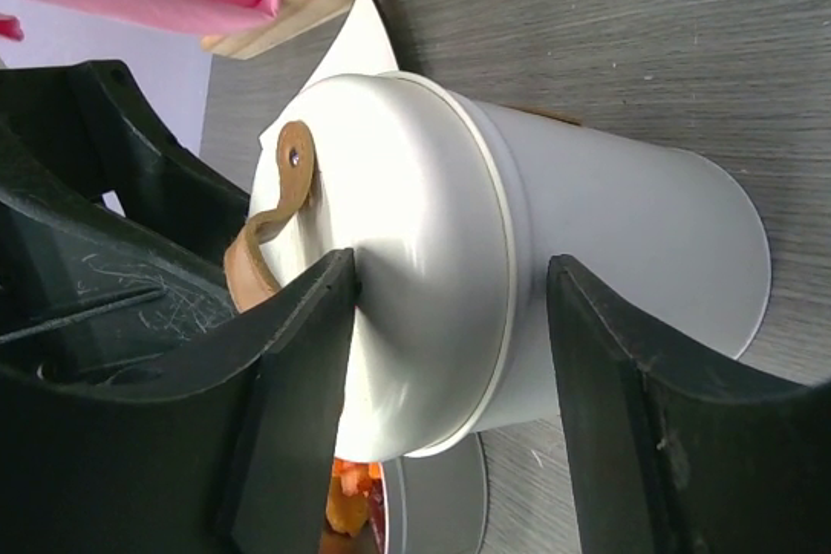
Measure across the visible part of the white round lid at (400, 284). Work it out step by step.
Real size ≈ 9.7 cm
Endpoints: (336, 76), (449, 440)
Apparent size = √((449 - 336)² + (440 - 76)²) = 381 px
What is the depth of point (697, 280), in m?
0.192
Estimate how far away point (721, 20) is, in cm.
24.8
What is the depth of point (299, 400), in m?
0.090
